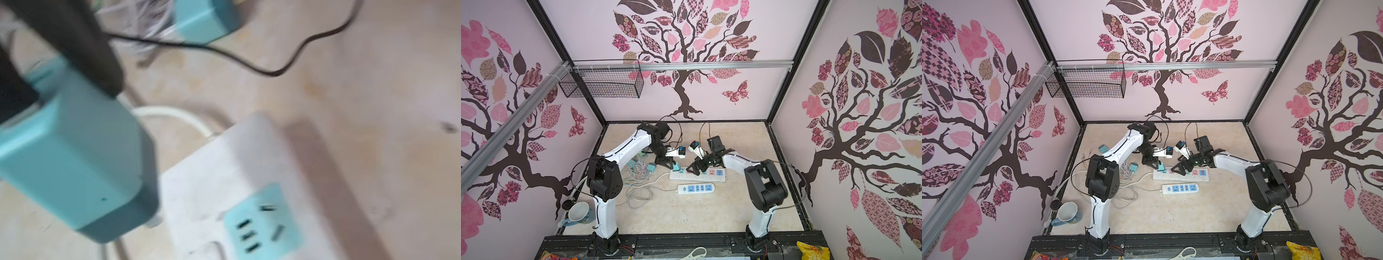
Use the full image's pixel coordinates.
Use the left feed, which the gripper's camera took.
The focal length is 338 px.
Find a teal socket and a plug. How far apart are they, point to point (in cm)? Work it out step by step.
Teal socket: at (263, 228), depth ≈ 16.9 cm
Plug: at (74, 158), depth ≈ 9.1 cm
Gap in the image plane ≈ 5.6 cm
Depth gap = 16.9 - 9.1 = 7.8 cm
Straight-line distance = √(gap in the image plane² + depth gap²) = √(5.6² + 7.8²) = 9.6 cm
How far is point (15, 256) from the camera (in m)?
0.263
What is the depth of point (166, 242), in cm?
22.2
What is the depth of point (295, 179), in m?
0.172
